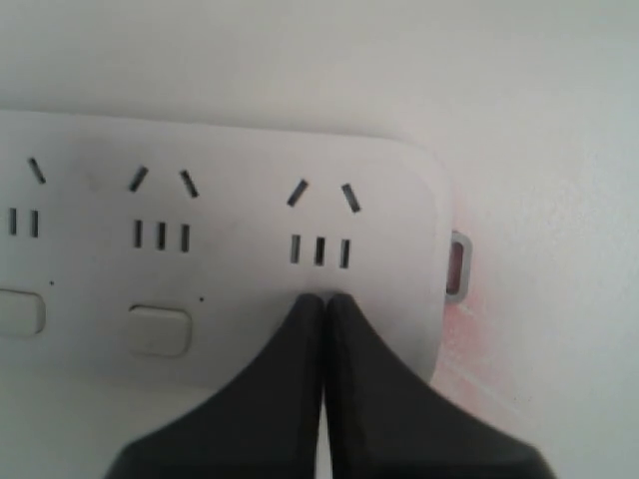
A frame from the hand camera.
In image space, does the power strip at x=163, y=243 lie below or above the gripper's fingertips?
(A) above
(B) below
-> A
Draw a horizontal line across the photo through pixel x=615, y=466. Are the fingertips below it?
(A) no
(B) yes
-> A
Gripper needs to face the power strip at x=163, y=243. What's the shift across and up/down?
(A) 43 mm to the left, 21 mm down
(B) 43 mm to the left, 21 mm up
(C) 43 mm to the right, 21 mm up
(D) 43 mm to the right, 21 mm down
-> B
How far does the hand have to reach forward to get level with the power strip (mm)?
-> 21 mm.
